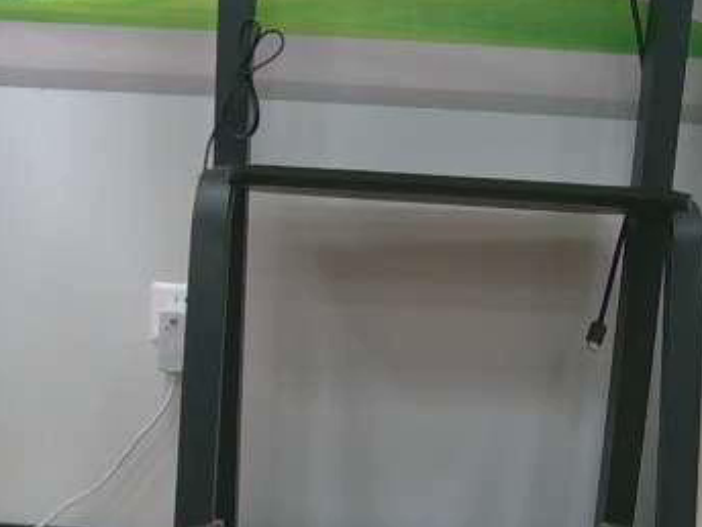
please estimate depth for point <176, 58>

110.1 centimetres

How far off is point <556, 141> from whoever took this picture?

108.8 centimetres

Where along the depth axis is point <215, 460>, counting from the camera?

82.1 centimetres

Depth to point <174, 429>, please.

113.1 centimetres

